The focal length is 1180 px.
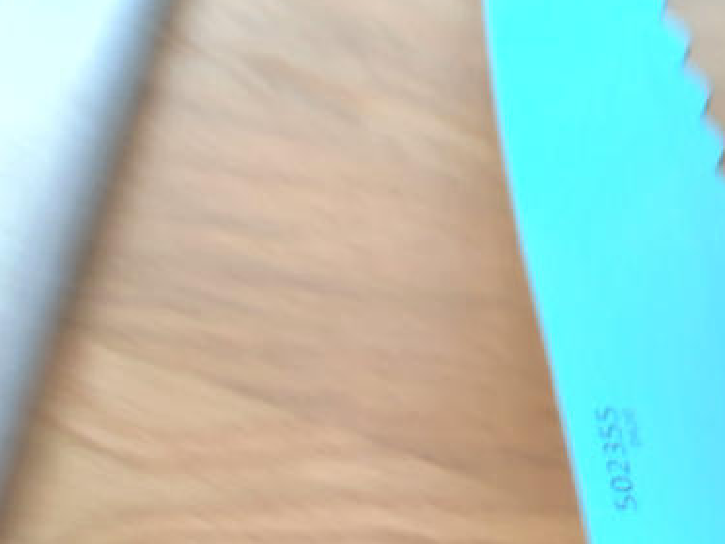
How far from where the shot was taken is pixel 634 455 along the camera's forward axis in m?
0.189

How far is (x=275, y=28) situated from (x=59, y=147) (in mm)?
43

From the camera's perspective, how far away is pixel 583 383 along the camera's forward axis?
191 mm

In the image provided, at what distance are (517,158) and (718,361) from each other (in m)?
0.048

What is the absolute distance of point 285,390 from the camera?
0.697 feet

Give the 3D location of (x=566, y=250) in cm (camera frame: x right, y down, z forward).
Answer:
(3.4, -0.4, 19.5)

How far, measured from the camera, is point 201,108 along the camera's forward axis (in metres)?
0.217

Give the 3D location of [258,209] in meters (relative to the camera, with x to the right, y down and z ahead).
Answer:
(-0.019, -0.011, 0.215)

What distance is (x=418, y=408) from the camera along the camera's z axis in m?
0.210

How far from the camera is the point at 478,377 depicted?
21.0 cm

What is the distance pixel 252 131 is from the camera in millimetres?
216

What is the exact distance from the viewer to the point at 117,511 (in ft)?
0.702

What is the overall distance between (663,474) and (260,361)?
0.074 metres

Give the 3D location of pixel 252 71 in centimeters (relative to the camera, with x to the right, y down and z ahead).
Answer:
(-2.0, -3.6, 21.6)

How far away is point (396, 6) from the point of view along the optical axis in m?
0.215

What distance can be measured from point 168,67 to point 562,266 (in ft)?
0.262

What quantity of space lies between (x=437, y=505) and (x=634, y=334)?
0.048 meters

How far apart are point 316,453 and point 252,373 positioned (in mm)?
18
